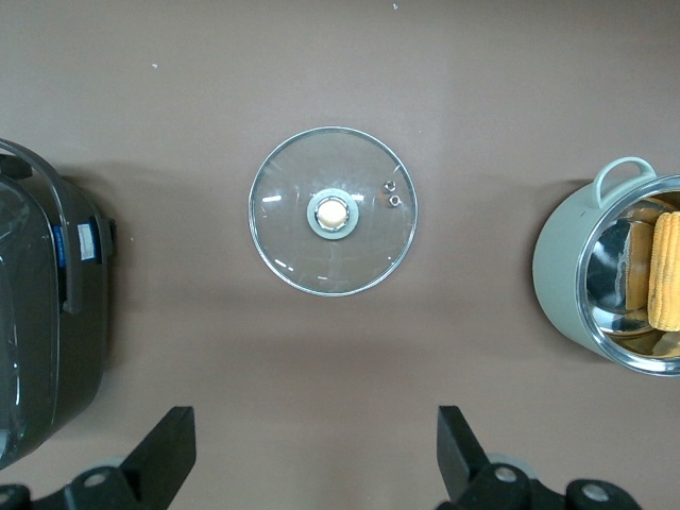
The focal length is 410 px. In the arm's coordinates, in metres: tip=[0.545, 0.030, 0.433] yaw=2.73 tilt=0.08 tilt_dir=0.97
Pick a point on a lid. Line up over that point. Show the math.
Lid: pixel (334, 210)
Going straight down, the gripper lands at: (340, 253)
Offset right in the image ≈ -0.007 m
Offset up in the image ≈ 0.064 m
Image right, in the arm's axes = (cos(yaw), sin(yaw)) = (cos(2.73), sin(2.73)) = (-0.916, 0.400)
Image up, in the arm's axes = (-sin(yaw), cos(yaw)) = (-0.400, -0.916)
Move = offset right · image right + offset up · image up = -0.007 · (-0.916, 0.400) + 0.064 · (-0.400, -0.916) = (-0.019, -0.061) m
Goal = tip + move = (0.545, 0.030) + (-0.019, -0.061) = (0.526, -0.031) m
Length of the move = √((-0.019)² + (-0.061)²) = 0.064 m
Lined up already (within 0.02 m)? 0.064 ≥ 0.02, so no
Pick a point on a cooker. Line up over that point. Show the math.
Cooker: pixel (48, 330)
Going straight down, the gripper lands at: (340, 253)
Offset right in the image ≈ -0.319 m
Offset up in the image ≈ -0.054 m
Image right, in the arm's axes = (cos(yaw), sin(yaw)) = (cos(2.73), sin(2.73)) = (-0.916, 0.400)
Image up, in the arm's axes = (-sin(yaw), cos(yaw)) = (-0.400, -0.916)
Move = offset right · image right + offset up · image up = -0.319 · (-0.916, 0.400) + (-0.054) · (-0.400, -0.916) = (0.314, -0.078) m
Goal = tip + move = (0.545, 0.030) + (0.314, -0.078) = (0.859, -0.048) m
Length of the move = √(0.314² + (-0.078)²) = 0.324 m
Lined up already (within 0.02 m)? 0.324 ≥ 0.02, so no
